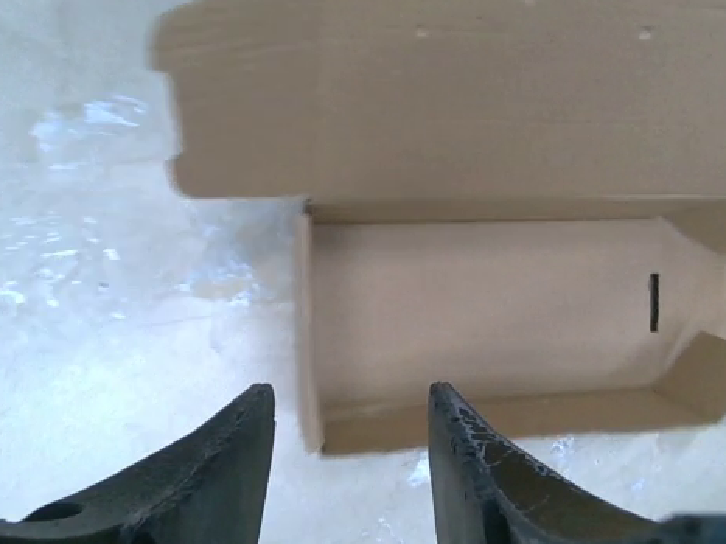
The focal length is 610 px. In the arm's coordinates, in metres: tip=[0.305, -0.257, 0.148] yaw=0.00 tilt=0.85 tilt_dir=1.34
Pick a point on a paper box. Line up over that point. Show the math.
Paper box: at (501, 322)
Spot straight below the gripper: (294, 349)
Offset right in the image: about 0.102 m
Offset up in the image: about 0.011 m
Image right, in the arm's axes = (cos(yaw), sin(yaw)) = (cos(0.00), sin(0.00)) = (1.000, 0.000)
Image up, in the arm's axes = (-sin(yaw), cos(yaw)) = (0.000, 1.000)
Move = offset right * image right + offset up * image up = 0.102 * (1.000, 0.000) + 0.011 * (0.000, 1.000) = (0.102, 0.011) m
New position = tip + move = (0.305, -0.257) + (0.102, 0.011) = (0.407, -0.246) m
Length of the move = sqrt(0.102^2 + 0.011^2) = 0.103 m
Already lined up (within 0.02 m)? 0.103 >= 0.02, so no
